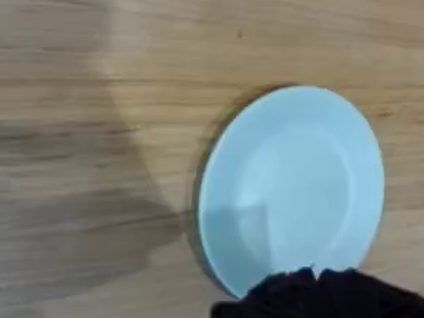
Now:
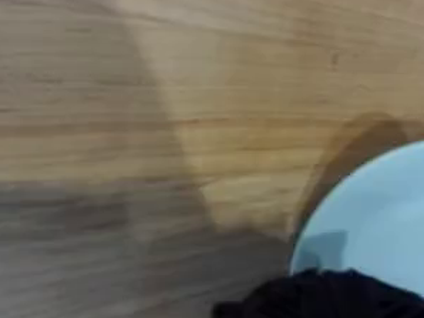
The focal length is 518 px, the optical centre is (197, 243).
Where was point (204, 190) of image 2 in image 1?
[134, 135]
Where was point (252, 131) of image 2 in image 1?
[171, 90]
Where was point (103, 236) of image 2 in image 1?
[52, 166]
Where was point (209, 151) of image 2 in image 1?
[136, 104]
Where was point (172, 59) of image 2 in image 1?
[99, 32]
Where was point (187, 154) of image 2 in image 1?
[118, 106]
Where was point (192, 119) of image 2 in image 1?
[119, 78]
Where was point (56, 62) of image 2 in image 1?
[9, 33]
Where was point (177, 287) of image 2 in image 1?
[117, 213]
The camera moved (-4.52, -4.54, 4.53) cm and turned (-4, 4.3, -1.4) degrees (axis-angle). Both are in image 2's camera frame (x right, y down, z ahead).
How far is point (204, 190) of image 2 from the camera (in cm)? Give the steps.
Same point in image 1: (134, 135)
Lens distortion: small
With the camera's turn undone = (134, 135) rotated by (4, -4.3, 1.4) degrees = (96, 93)
Disparity in x = 96 − 204 = -108 px
Pixels from centre = 96 − 197 = -101 px
Depth = (focal length × move right − pixels from centre × move ahead) ÷ disparity = (518 × (-4.52) − (-101) × 4.53) ÷ (-108) = (-2341.36 − (-457.53)) ÷ (-108) = -1883.83 ÷ (-108) = 17.4 cm
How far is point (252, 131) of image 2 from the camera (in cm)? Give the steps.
Same point in image 1: (171, 90)
Lens distortion: small
With the camera's turn undone = (171, 90) rotated by (4, -4.3, 1.4) degrees = (135, 48)
Disparity in x = 135 − 252 = -117 px
Pixels from centre = 135 − 197 = -62 px
Depth = (focal length × move right − pixels from centre × move ahead) ÷ disparity = (518 × (-4.52) − (-62) × 4.53) ÷ (-117) = (-2341.36 − (-280.86)) ÷ (-117) = -2060.5 ÷ (-117) = 17.6 cm
